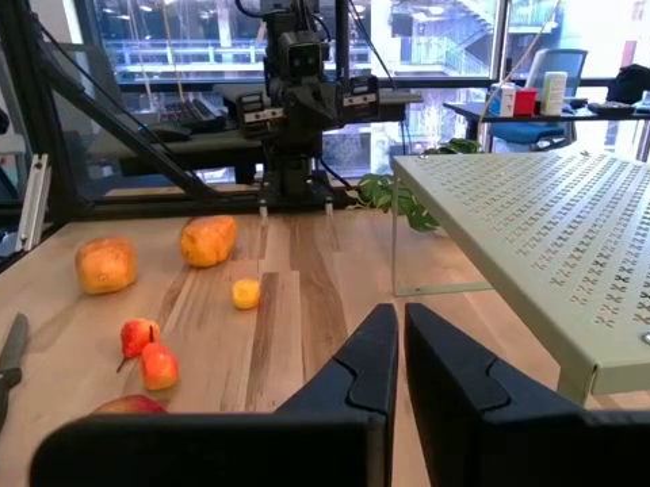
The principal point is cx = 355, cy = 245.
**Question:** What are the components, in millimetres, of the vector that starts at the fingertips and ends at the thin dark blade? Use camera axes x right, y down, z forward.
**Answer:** (-323, 75, 275)

